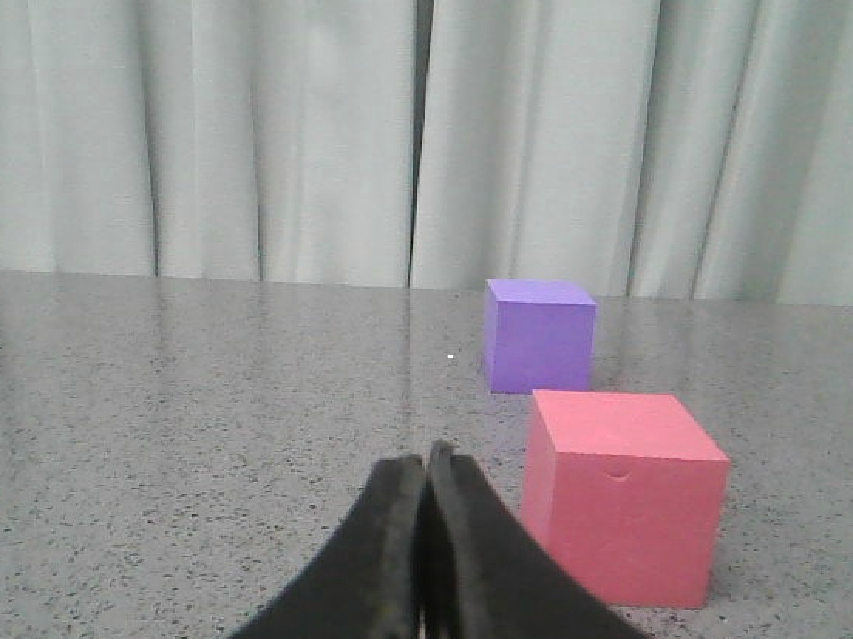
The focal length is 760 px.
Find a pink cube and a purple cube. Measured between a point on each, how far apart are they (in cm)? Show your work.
Pink cube: pixel (626, 477), depth: about 26.1 cm
Purple cube: pixel (536, 320), depth: about 46.1 cm
Difference across the image: about 5.7 cm
Depth difference = 46.1 - 26.1 = 20.0 cm
Total distance = sqrt(difference across the image^2 + depth difference^2) = sqrt(5.7^2 + 20.0^2) = 20.8 cm
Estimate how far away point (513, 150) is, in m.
0.71
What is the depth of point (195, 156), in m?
0.70
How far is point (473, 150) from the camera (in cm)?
69.8
